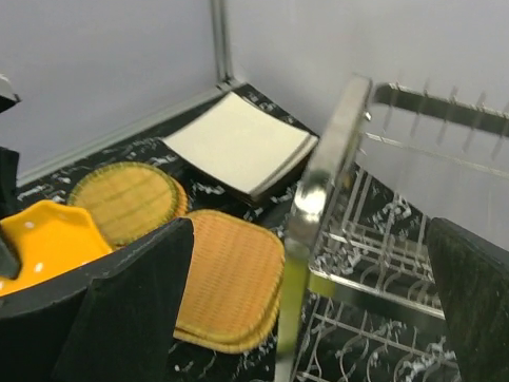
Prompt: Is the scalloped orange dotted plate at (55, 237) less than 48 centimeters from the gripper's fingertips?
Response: Yes

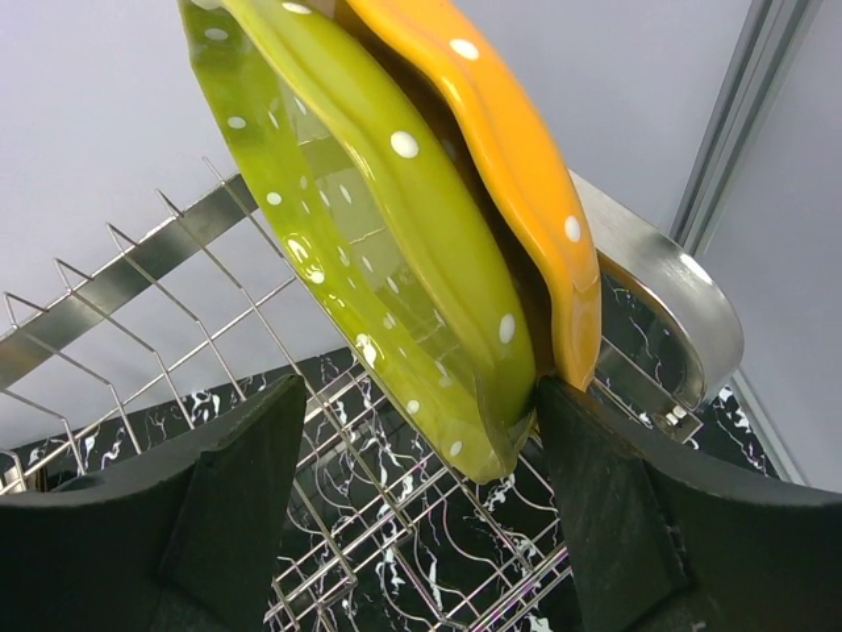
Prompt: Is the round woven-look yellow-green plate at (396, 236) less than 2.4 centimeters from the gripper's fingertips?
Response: No

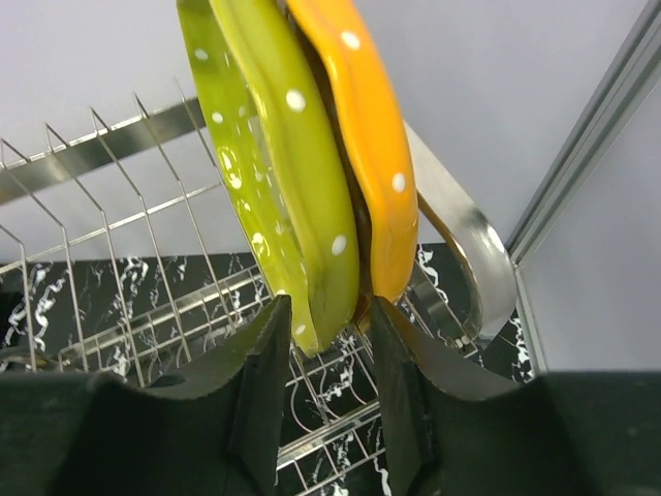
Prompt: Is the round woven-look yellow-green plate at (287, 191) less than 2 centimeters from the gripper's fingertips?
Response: No

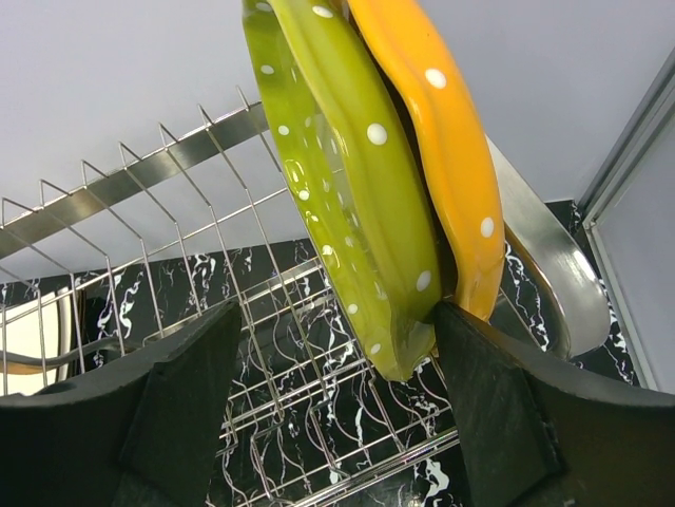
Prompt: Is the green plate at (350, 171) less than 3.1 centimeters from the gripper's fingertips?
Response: No

